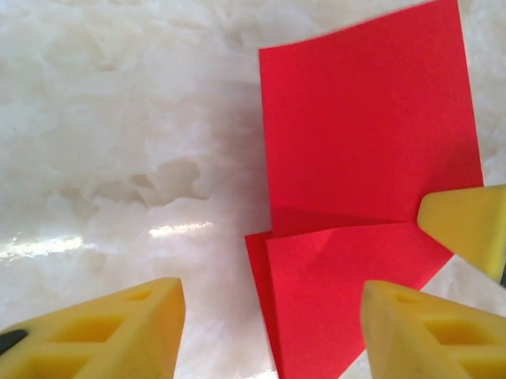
Input: Relative to my fingertips, how far to the side is the paper at (368, 114)? Report lengths in m. Positive means right.
Output: +0.045
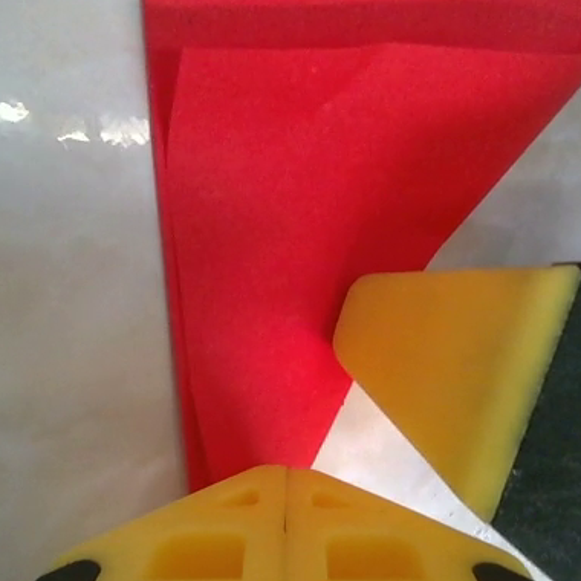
Input: Relative to my fingertips, how far to the side is the red paper sheet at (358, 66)? Report lengths in m. Positive means right.
Output: +0.011
